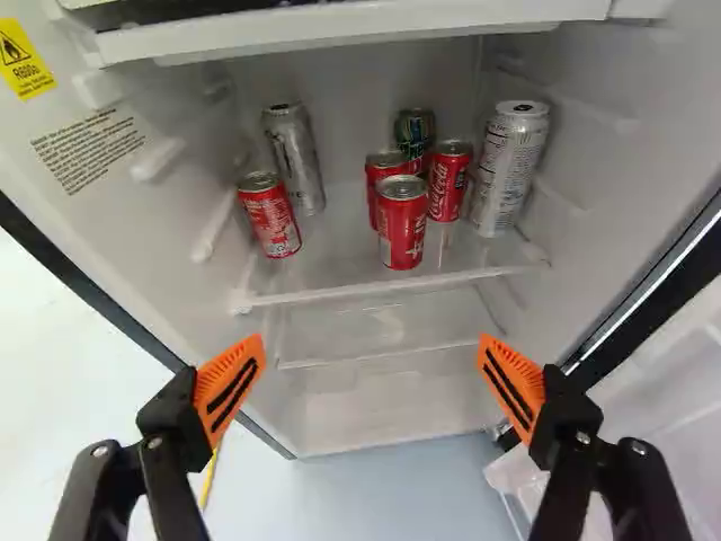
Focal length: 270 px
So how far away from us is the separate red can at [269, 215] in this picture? Around 328 millimeters.
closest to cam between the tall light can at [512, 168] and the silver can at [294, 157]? I'd say the tall light can.
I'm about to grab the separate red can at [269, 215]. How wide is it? roughly 54 millimeters
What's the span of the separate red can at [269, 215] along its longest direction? Somewhere around 110 millimeters.
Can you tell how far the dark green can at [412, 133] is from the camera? 410 millimeters or so.
